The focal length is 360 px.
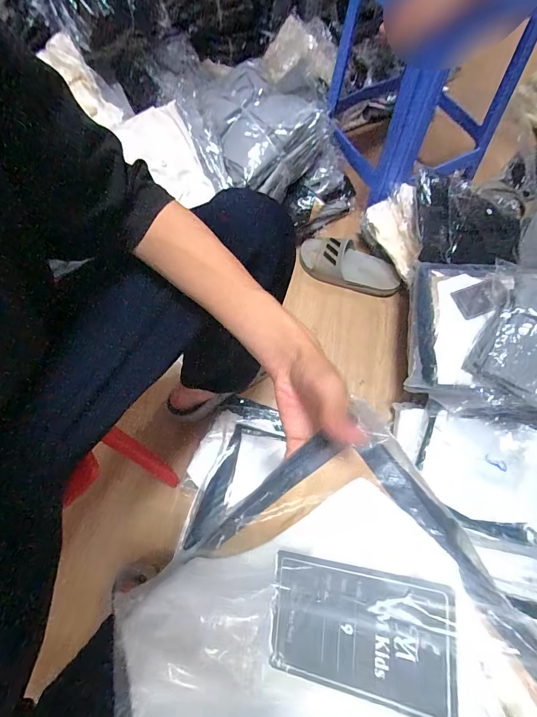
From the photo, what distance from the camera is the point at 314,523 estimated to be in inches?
8.75

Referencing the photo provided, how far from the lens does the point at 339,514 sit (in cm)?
21.9

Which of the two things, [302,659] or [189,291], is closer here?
[302,659]

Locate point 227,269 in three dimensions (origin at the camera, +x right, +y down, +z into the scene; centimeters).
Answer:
(-3.7, -8.0, 32.7)

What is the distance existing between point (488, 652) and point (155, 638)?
0.204m

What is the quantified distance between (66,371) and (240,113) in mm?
695

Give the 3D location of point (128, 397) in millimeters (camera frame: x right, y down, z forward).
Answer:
(-175, 49, 450)

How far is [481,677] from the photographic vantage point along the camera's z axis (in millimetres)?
174

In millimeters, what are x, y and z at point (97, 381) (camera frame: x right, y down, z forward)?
(-205, 28, 432)

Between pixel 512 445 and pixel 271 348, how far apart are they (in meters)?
0.550

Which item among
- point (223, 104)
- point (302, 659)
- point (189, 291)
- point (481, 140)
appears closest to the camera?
point (302, 659)

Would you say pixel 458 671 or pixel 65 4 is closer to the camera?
pixel 458 671

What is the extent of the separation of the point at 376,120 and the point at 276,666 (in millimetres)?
1481

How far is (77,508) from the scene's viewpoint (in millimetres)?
663

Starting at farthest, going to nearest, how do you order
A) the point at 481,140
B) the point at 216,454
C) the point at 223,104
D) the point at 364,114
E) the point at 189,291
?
the point at 364,114
the point at 481,140
the point at 223,104
the point at 216,454
the point at 189,291

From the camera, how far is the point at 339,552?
0.212 m

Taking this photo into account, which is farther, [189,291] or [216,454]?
[216,454]

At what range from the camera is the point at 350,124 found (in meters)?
1.252

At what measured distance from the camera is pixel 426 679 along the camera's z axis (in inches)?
7.16

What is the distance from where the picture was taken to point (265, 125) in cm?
77.8

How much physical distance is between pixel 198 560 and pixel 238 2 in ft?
5.365

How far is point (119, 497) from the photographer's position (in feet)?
2.483

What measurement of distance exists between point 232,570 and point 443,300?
67.3 cm
